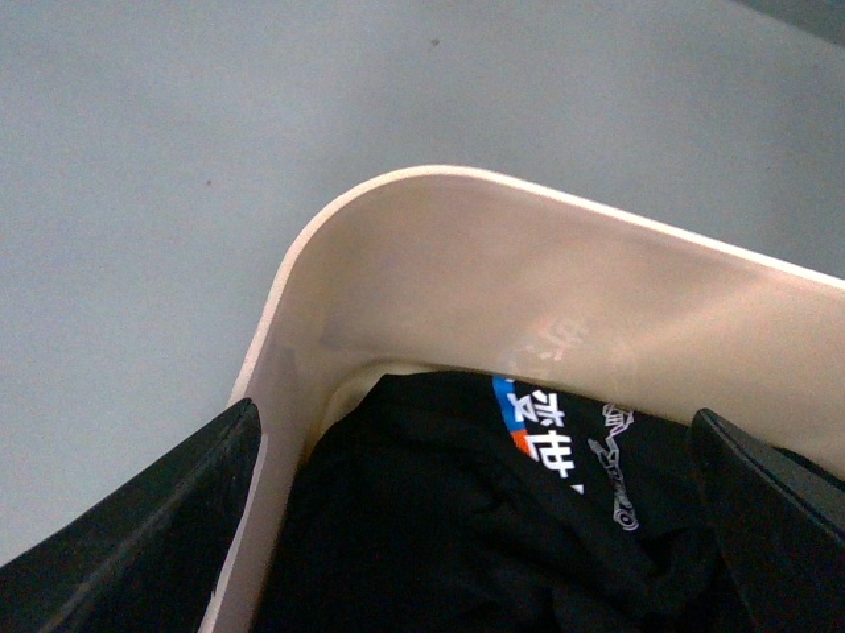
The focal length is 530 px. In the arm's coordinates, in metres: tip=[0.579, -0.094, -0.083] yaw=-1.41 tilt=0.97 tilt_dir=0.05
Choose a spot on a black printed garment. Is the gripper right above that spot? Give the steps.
Black printed garment: at (423, 526)
Where the gripper would land: (374, 515)
Error right in the picture ≈ 0.026 m
Error up in the picture ≈ -0.004 m
Picture right, in the arm's axes = (cos(yaw), sin(yaw)) = (cos(-1.41), sin(-1.41)) = (0.160, -0.987)
Picture up, in the arm's axes = (-sin(yaw), cos(yaw)) = (0.987, 0.160)
Move = error right × picture right + error up × picture up = 0.026 × (0.160, -0.987) + (-0.004) × (0.987, 0.160) = (0.000, -0.026) m
Target = tip + move = (0.579, -0.094) + (0.000, -0.026) = (0.579, -0.120) m
Distance to move = √(0.000² + (-0.026)²) = 0.026 m
Lined up (within 0.02 m)? 0.026 ≥ 0.02, so no
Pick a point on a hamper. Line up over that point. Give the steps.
Hamper: at (530, 276)
Where the gripper would land: (374, 515)
Error right in the picture ≈ 0.043 m
Error up in the picture ≈ 0.077 m
Picture right, in the arm's axes = (cos(yaw), sin(yaw)) = (cos(-1.41), sin(-1.41)) = (0.160, -0.987)
Picture up, in the arm's axes = (-sin(yaw), cos(yaw)) = (0.987, 0.160)
Move = error right × picture right + error up × picture up = 0.043 × (0.160, -0.987) + 0.077 × (0.987, 0.160) = (0.083, -0.030) m
Target = tip + move = (0.579, -0.094) + (0.083, -0.030) = (0.662, -0.124) m
Distance to move = √(0.083² + (-0.030)²) = 0.088 m
Lined up before moving (within 0.02 m)? 0.088 ≥ 0.02, so no
